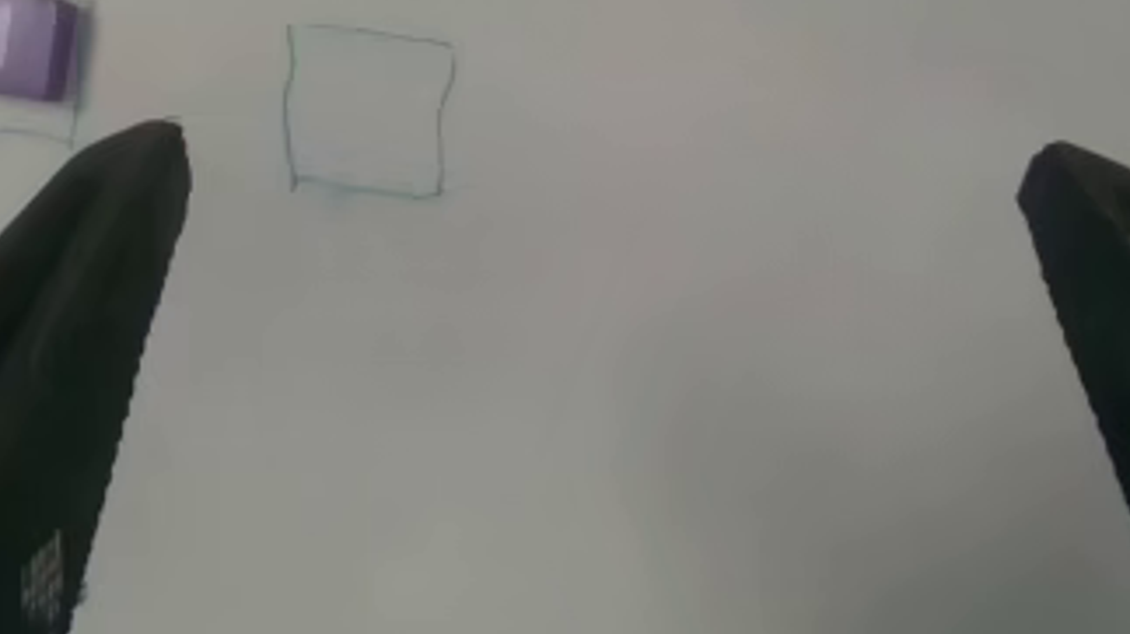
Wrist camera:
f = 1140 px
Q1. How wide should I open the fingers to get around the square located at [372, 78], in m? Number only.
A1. 0.047

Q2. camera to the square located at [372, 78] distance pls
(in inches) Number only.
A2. 13.5

